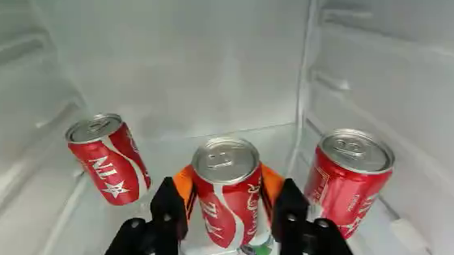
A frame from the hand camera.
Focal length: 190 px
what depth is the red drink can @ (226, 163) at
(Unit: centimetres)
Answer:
About 15.2 centimetres.
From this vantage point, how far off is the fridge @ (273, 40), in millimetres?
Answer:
About 309 millimetres.
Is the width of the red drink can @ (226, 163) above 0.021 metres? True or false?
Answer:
True.
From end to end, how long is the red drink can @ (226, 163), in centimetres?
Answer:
About 10.5 centimetres.
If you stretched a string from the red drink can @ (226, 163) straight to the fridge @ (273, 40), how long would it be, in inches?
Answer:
About 9.7 inches.
